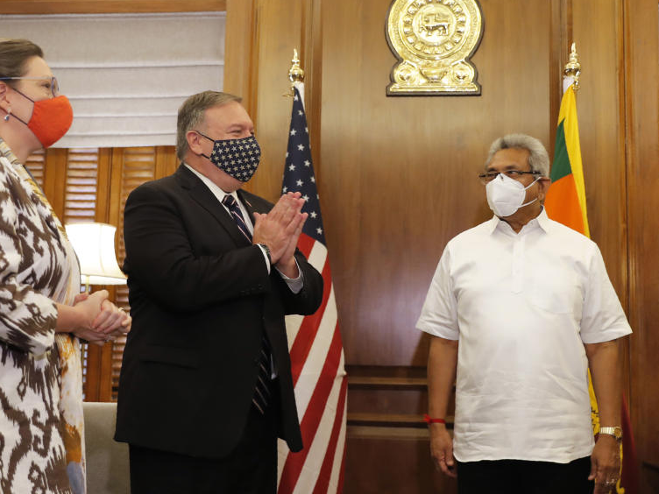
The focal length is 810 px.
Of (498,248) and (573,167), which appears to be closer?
(498,248)

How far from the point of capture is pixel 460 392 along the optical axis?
244 cm

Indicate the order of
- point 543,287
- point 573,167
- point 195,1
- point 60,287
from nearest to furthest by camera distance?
point 60,287, point 543,287, point 573,167, point 195,1

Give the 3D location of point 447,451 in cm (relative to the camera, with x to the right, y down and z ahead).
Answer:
(36, 62, 248)

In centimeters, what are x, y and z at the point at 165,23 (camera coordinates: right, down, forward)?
(-92, -126, 454)

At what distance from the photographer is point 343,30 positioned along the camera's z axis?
3.62 m

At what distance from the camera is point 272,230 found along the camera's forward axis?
1941 mm

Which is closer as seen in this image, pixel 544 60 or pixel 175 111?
pixel 544 60

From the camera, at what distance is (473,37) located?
11.7 feet

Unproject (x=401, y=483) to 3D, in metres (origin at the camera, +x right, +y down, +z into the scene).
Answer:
(0.30, 0.98, 3.38)

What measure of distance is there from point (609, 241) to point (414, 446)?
1.19 m

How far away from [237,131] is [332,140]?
1.45 metres

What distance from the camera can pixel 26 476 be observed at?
1521 mm

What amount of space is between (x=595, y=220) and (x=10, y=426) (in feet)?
8.58

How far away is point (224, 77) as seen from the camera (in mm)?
3892

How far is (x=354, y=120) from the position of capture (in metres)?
3.58

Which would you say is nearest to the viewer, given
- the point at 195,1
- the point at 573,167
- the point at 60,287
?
the point at 60,287

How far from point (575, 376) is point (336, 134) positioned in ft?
5.38

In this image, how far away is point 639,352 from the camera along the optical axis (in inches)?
139

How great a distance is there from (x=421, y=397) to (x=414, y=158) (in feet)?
3.36

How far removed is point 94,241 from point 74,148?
129cm

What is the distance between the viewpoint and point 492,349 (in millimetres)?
2375

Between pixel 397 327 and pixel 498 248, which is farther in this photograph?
pixel 397 327
